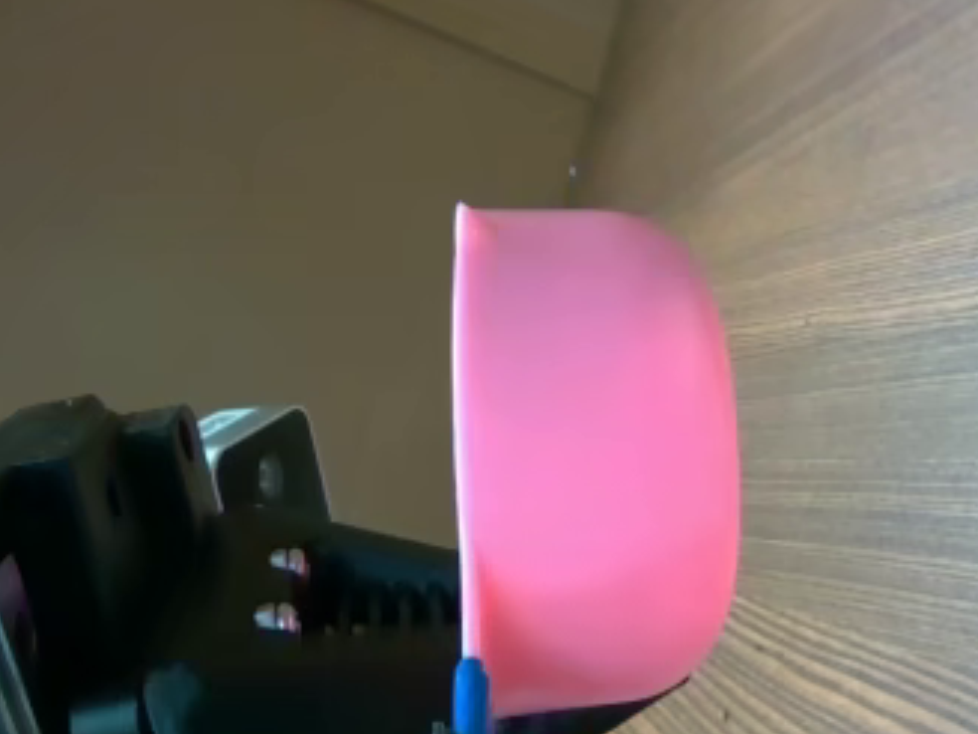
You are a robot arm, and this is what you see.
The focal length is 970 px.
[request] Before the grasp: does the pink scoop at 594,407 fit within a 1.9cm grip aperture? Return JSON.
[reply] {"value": false}
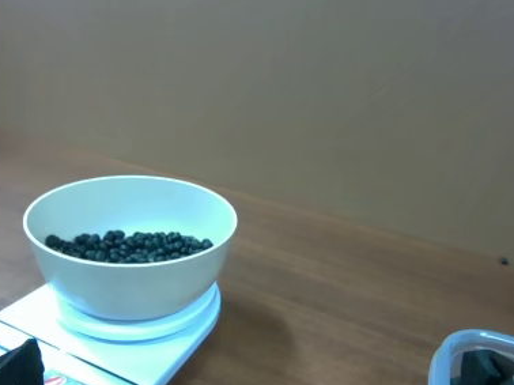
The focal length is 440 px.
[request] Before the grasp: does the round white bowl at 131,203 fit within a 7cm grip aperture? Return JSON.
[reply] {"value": false}
